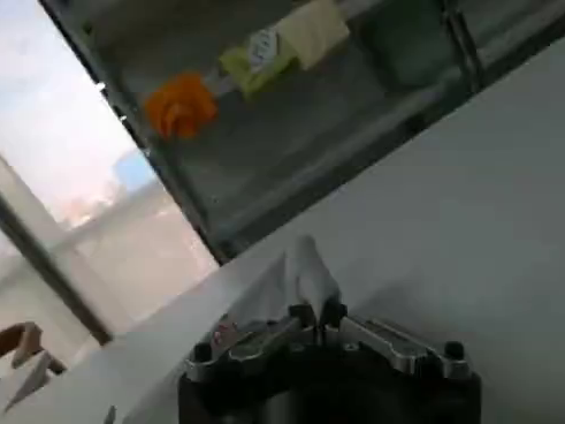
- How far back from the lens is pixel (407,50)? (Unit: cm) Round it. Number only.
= 152
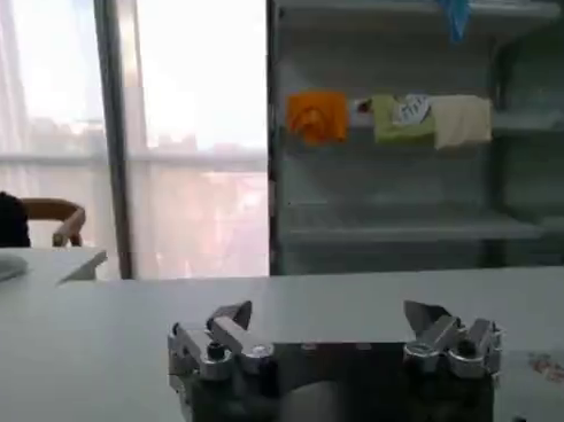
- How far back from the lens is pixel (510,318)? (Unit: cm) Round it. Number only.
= 48
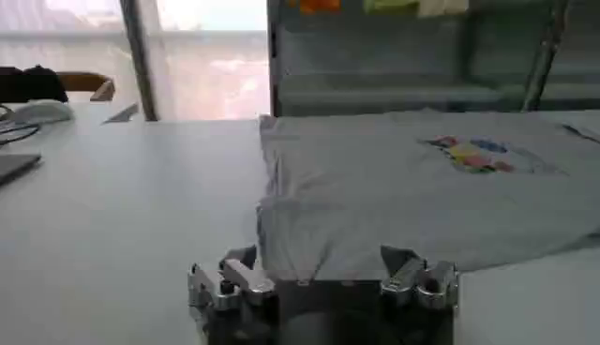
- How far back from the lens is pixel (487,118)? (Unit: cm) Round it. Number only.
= 65
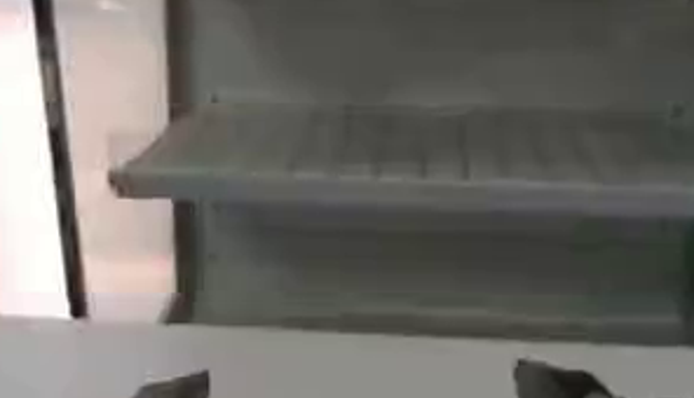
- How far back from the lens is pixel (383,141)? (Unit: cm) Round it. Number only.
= 115
